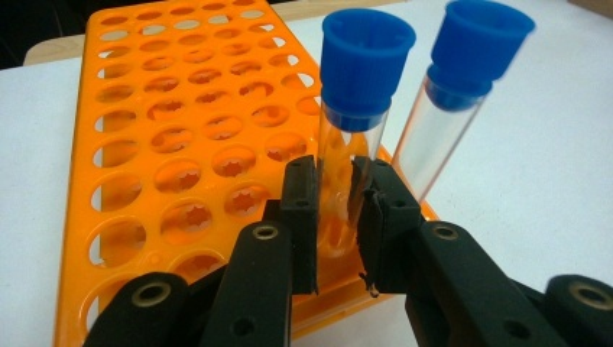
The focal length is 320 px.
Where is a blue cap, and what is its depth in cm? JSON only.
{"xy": [369, 38], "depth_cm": 5.2}
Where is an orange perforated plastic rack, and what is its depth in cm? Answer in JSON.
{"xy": [198, 109], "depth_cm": 15.3}
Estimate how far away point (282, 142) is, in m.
0.14
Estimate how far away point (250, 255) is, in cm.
6.4
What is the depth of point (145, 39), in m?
0.20
